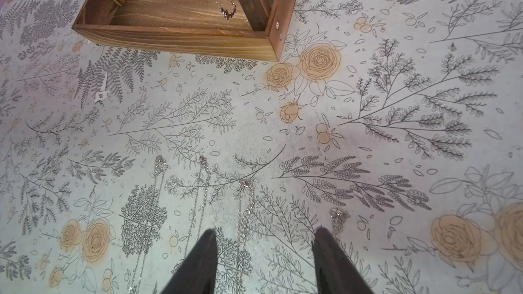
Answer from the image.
- To grab the jewelry display stand @ x=149, y=6, do I steer left or right?
- left
- Ignoring left-right and up-down, how far ahead of the fingers along the approach axis is the jewelry display stand @ x=149, y=6, in cm?
- about 27.2cm
